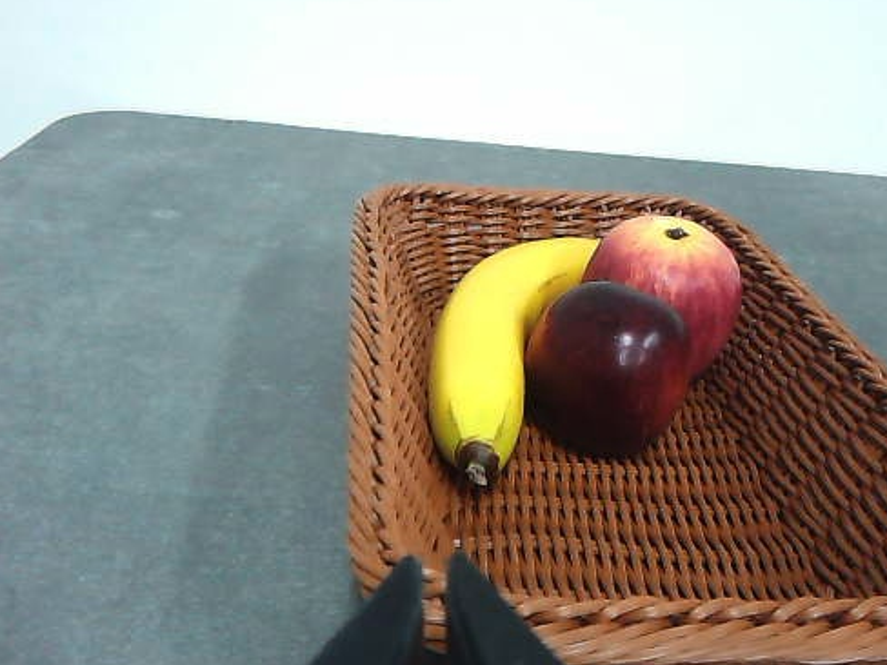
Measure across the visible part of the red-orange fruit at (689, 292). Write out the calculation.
Real size ≈ 6.7 cm
Opposite edges: (616, 227), (731, 330)
Size in the image = √((731 - 616)² + (330 - 227)²) = 154 px
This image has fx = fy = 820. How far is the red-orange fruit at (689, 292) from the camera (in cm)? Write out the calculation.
Distance from the camera = focal length × real size / size in the image = 820 × 6.7 / 154 = 35.7 cm
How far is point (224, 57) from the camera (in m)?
0.688
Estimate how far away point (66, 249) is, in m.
0.483
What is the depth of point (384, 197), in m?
0.410
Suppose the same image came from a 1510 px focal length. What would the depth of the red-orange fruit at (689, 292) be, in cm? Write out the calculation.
Distance from the camera = focal length × real size / size in the image = 1510 × 6.7 / 154 = 65.7 cm
